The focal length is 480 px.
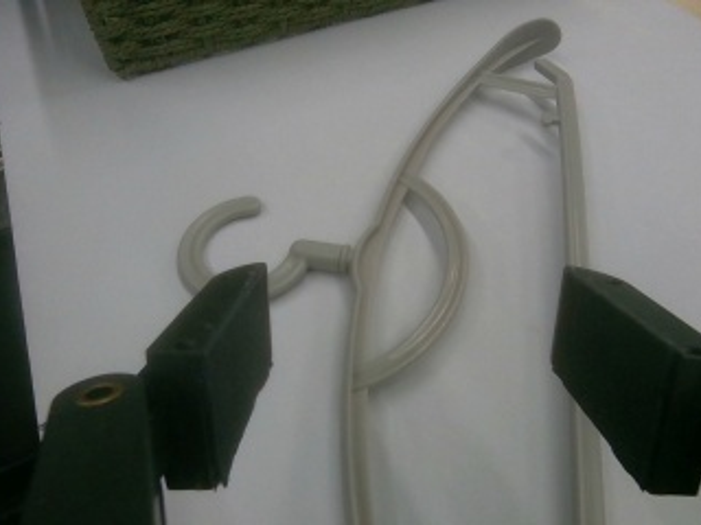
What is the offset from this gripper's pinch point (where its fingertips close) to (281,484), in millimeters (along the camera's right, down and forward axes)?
(-38, 73, 59)

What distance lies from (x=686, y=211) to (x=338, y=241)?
19.0 cm

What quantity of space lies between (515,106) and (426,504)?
9.61 inches

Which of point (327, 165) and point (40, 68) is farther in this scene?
point (40, 68)

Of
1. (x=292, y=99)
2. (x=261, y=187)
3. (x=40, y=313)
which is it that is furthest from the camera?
(x=292, y=99)

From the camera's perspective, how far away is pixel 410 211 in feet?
0.815

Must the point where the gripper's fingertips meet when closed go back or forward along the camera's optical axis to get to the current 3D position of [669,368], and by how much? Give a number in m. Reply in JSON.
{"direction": "back", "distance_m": 0.045}

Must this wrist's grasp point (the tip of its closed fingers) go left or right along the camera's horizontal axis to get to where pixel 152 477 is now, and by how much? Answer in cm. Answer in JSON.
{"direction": "left", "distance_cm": 3.6}

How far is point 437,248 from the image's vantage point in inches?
9.23

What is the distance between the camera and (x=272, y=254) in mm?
232

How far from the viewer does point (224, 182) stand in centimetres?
25.9

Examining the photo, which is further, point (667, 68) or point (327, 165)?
point (667, 68)

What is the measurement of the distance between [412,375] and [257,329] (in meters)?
0.116

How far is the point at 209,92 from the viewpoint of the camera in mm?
306

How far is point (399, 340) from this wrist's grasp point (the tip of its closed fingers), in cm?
9.7

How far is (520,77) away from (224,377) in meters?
0.315

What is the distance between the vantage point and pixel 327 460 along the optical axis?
0.176 m

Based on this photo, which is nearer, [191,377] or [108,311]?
[191,377]

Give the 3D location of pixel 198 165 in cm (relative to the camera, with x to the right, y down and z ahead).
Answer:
(-8.4, -5.4, 26.7)

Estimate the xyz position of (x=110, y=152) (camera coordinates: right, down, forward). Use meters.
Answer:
(-0.135, -0.062, 0.273)

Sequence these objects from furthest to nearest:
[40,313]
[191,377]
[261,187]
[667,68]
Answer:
[667,68] → [261,187] → [40,313] → [191,377]

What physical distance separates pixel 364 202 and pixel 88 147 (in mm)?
162

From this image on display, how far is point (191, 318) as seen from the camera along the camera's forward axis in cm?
8.0

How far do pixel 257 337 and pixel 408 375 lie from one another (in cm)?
11.5

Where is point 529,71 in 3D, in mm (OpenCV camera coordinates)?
(124, -133, 325)

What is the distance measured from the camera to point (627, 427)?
0.251 feet

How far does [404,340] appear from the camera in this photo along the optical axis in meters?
0.205
